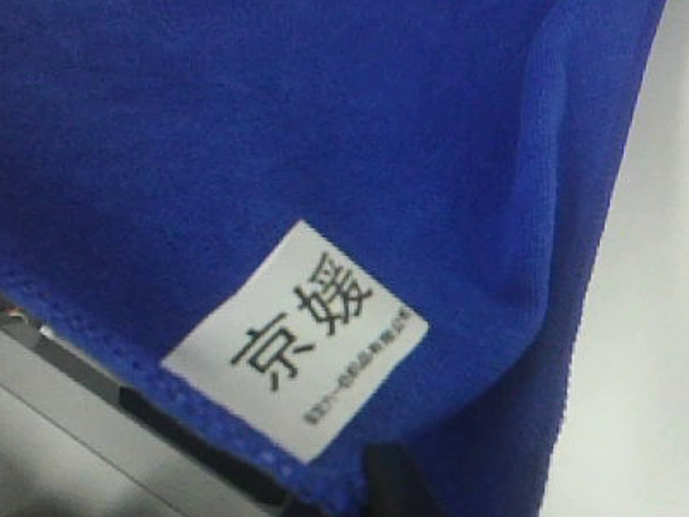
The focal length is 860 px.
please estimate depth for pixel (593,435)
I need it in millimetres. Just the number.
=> 352
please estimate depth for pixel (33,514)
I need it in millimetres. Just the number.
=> 505
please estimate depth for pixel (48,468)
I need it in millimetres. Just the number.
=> 503
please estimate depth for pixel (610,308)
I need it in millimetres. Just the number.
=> 351
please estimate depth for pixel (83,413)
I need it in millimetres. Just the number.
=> 500
